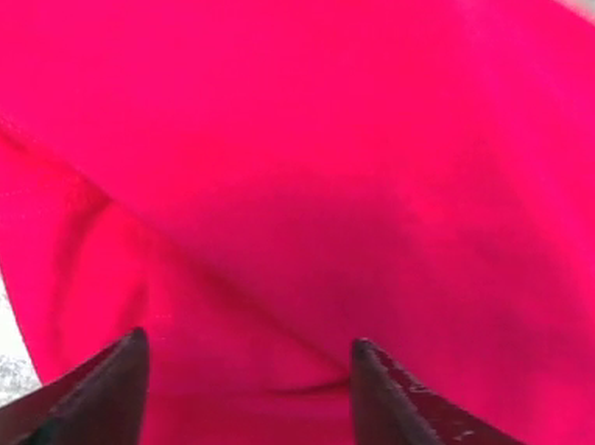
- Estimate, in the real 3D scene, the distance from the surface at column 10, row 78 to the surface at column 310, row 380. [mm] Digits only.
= 116
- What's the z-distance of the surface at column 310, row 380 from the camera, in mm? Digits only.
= 177
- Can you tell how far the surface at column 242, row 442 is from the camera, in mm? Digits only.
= 179
